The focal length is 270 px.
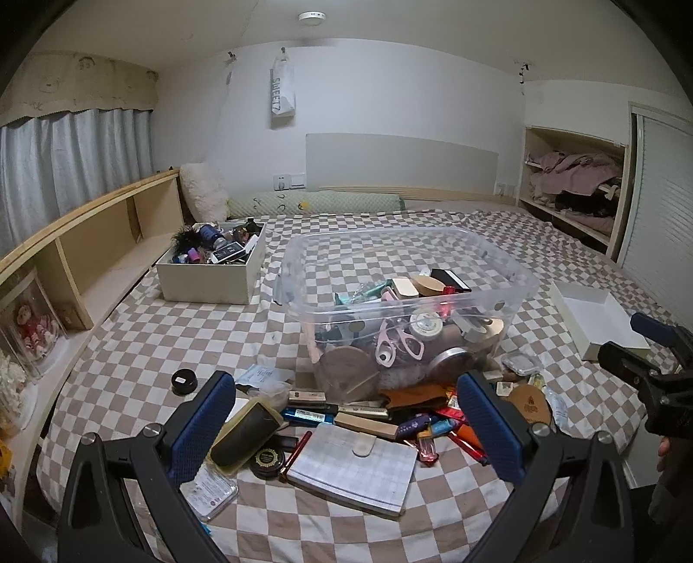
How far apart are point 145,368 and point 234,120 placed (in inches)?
47.87

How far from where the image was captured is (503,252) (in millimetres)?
413

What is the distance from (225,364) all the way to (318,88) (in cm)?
128.0

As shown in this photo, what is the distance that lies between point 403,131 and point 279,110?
0.64 meters

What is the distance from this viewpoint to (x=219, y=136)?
1.07 metres

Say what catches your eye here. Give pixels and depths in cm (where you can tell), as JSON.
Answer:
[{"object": "round tape roll", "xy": [426, 325], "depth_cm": 37.7}, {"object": "brown-and-white checkered bedsheet", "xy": [173, 338], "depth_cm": 49.1}, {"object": "clear plastic storage bin", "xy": [406, 276]}]

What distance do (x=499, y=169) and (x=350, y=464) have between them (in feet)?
5.72

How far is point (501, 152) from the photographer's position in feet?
4.13

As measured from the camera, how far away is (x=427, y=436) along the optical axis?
0.32 metres

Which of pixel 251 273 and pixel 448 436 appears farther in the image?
pixel 251 273

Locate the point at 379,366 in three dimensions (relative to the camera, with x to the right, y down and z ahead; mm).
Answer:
(54, 105, 388)

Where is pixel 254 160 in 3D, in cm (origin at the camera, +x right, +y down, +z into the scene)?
(-45.0, -69.1, 117.5)

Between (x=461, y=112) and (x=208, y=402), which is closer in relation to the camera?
(x=208, y=402)

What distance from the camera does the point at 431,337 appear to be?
36.7 centimetres

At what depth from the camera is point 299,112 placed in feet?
3.51

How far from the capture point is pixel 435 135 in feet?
3.92

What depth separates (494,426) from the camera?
74 mm

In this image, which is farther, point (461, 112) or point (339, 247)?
point (461, 112)
